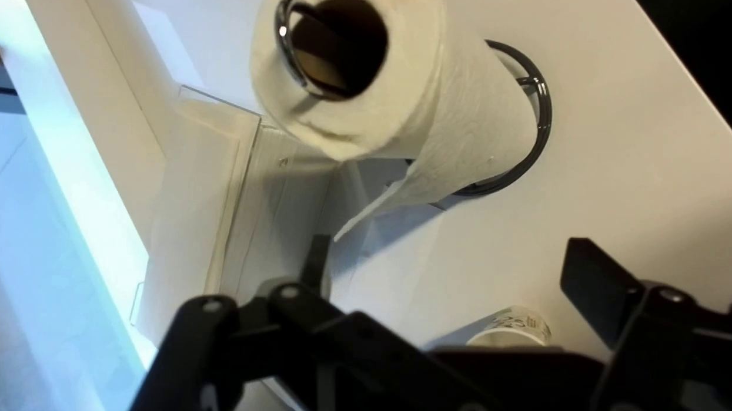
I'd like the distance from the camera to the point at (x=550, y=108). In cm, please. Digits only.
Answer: 43.7
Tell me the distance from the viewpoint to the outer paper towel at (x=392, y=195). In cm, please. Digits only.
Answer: 19.5
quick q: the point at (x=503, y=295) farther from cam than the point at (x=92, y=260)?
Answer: No.
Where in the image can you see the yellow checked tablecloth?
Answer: Can't see any yellow checked tablecloth.
